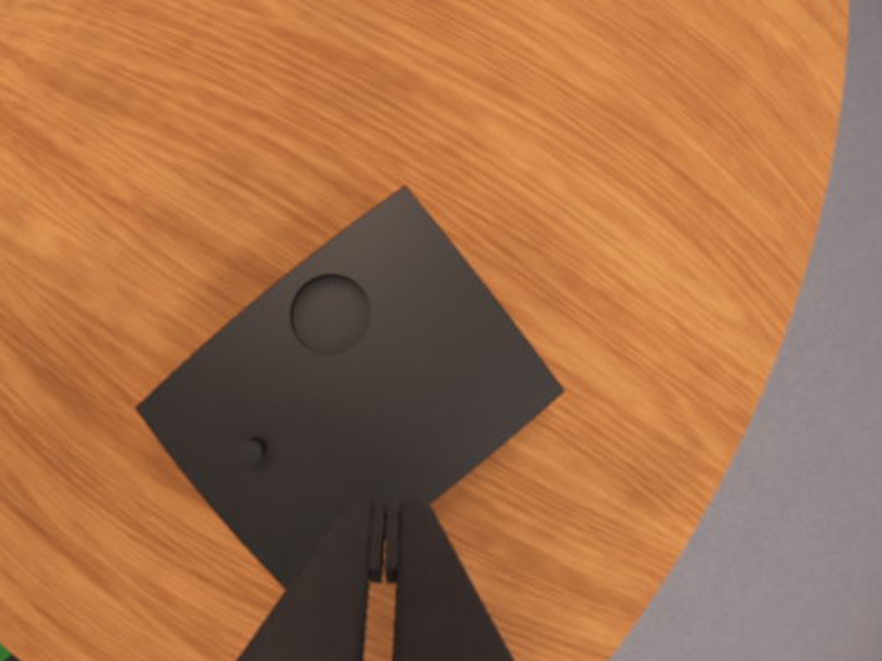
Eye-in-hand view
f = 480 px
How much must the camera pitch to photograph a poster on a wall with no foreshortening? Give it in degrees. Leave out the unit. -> 81
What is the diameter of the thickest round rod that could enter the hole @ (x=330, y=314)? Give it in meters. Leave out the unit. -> 0.02
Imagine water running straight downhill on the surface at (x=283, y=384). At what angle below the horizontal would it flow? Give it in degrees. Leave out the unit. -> 0
